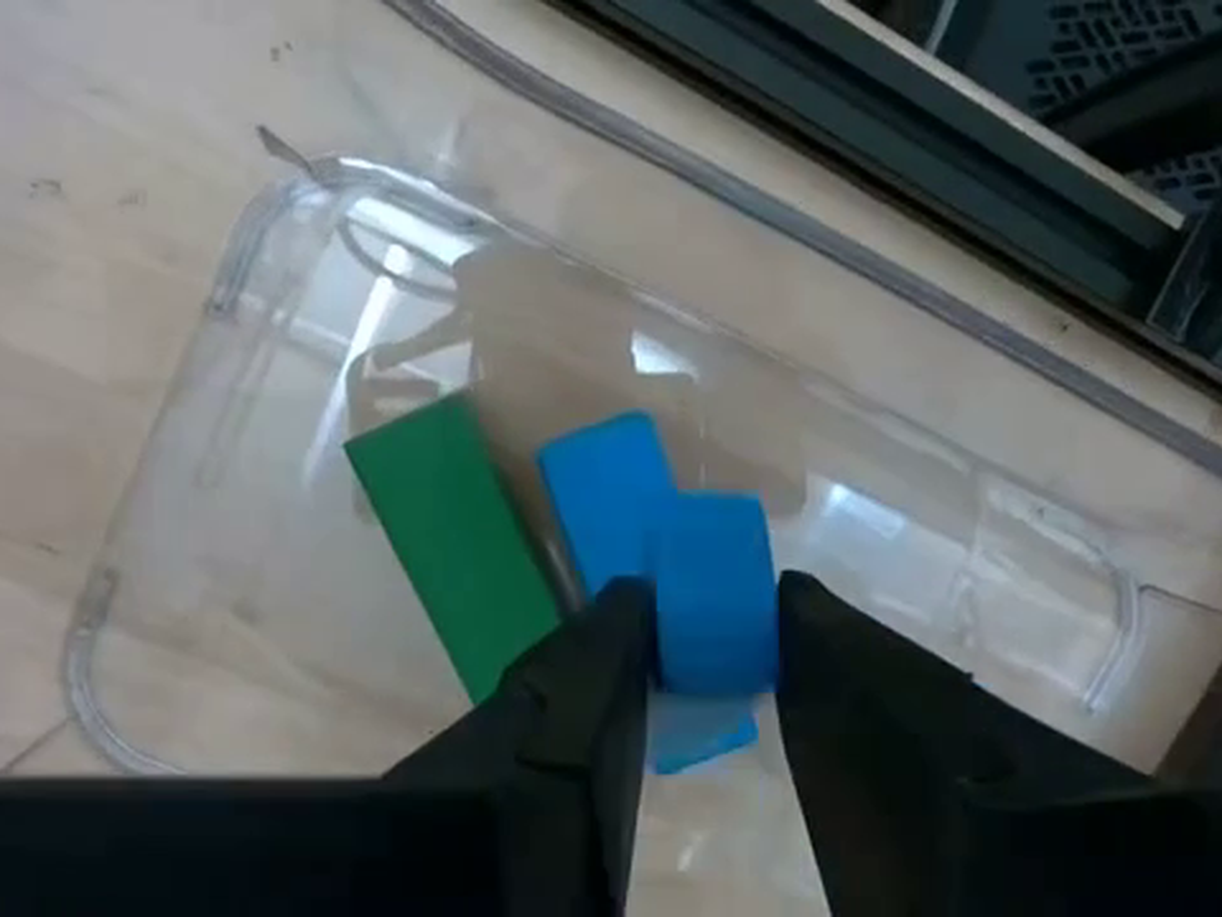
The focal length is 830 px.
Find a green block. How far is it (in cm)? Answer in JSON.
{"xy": [446, 551], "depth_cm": 16.3}
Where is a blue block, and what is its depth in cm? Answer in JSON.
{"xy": [711, 592], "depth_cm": 9.9}
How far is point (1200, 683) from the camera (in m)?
0.21
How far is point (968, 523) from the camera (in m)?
0.19
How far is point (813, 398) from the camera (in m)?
0.18
